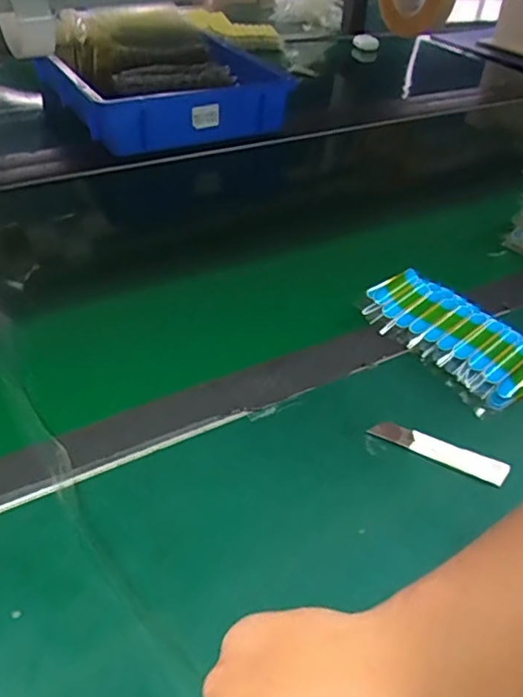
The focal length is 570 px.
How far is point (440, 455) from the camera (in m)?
0.417
